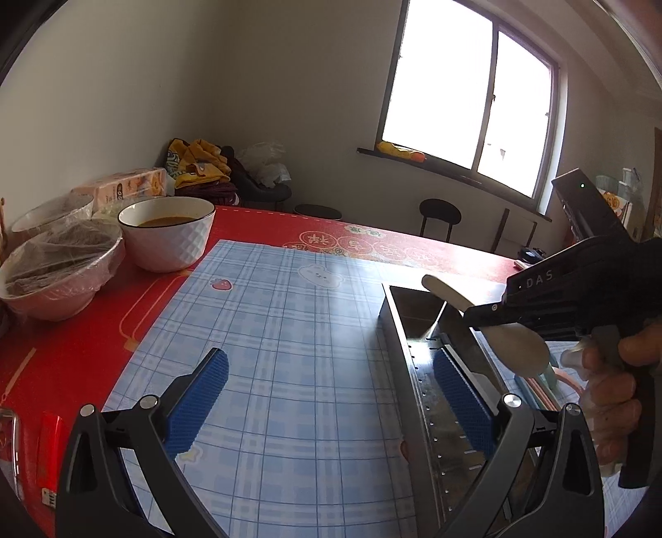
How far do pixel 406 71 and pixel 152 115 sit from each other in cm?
129.9

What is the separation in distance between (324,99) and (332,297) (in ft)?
3.708

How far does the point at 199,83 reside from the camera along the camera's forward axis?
0.742 metres

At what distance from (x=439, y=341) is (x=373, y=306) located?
9.3 cm

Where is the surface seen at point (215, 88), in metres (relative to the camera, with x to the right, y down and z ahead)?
(-0.548, -0.903, 0.893)

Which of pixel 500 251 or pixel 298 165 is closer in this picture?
pixel 298 165

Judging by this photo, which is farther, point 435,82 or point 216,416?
point 435,82

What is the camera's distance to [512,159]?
129.6 centimetres

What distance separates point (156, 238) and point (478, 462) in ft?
1.275

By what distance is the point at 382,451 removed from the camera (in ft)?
0.486

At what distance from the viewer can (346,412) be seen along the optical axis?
0.176 meters

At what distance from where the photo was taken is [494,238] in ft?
4.622

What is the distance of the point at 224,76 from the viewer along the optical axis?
90.4cm

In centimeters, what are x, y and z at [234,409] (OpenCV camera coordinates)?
(-6.9, 9.8, 15.9)

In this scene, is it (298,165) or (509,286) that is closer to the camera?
(509,286)

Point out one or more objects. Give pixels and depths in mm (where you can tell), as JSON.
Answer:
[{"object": "white bowl", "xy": [168, 237], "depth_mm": 252}, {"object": "bright window", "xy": [472, 103]}]

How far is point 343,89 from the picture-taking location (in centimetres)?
100.4

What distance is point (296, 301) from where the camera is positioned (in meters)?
0.293
